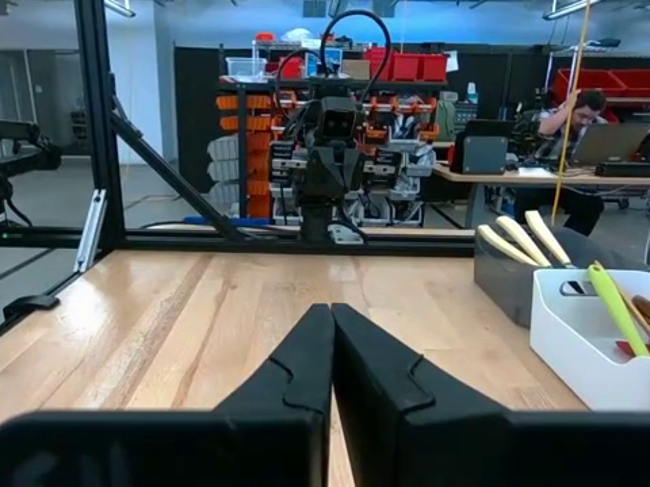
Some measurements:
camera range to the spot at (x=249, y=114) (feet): 8.5
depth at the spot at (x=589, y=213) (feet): 9.0
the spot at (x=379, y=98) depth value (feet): 7.3
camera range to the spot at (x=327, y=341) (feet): 0.3
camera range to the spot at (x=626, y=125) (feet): 8.7
